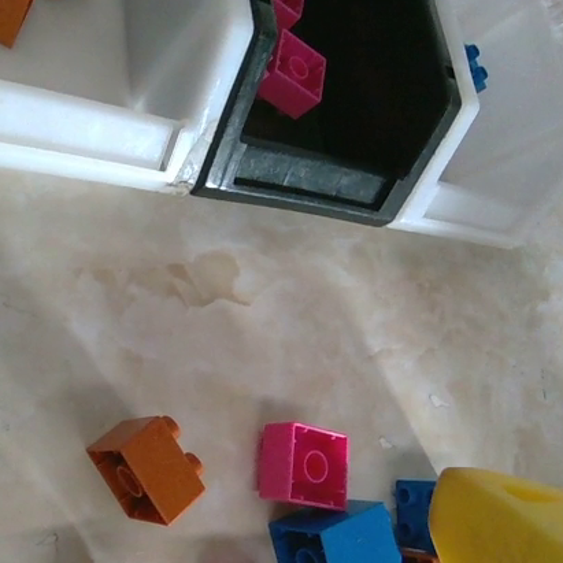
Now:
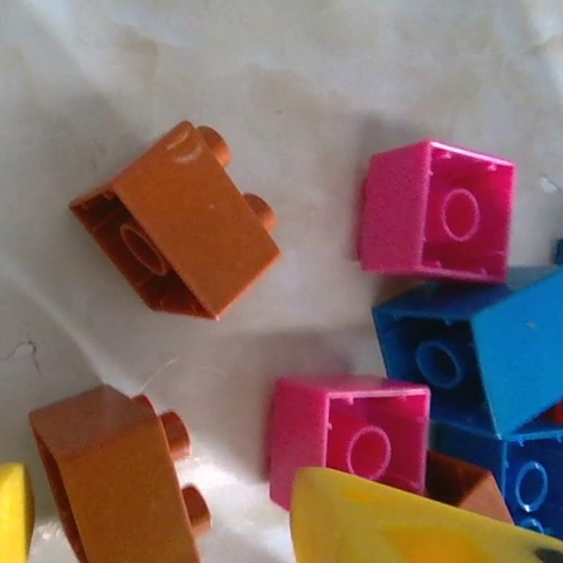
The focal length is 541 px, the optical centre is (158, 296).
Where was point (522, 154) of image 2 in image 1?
[366, 422]
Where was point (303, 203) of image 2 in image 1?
[223, 452]
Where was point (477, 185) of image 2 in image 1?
[325, 448]
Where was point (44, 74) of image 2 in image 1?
[80, 374]
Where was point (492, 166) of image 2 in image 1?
[333, 437]
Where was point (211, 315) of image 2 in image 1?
[165, 523]
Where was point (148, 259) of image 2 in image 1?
[131, 486]
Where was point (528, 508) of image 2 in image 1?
out of view
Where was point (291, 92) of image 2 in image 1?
[217, 384]
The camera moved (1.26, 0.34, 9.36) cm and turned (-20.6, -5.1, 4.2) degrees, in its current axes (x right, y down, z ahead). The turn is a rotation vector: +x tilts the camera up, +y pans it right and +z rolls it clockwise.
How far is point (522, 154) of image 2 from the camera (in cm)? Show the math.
In image 1: (366, 422)
Lens distortion: too large to triangulate
Depth ≈ 17.4 cm
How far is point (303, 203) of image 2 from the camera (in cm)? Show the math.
In image 1: (223, 452)
Lens distortion: small
Corrected for the turn = (223, 452) rotated by (20.6, 5.1, -4.2) degrees = (274, 247)
Disparity in y = 247 − 203 = 44 px
Pixels from centre = 247 − 296 = -49 px
Depth = (focal length × move down − pixels from centre × move ahead) / disparity = (541 × 0.34 − (-49) × 9.36) / 44 = (183.94 − (-458.64)) / 44 = 642.58 / 44 = 14.6 cm
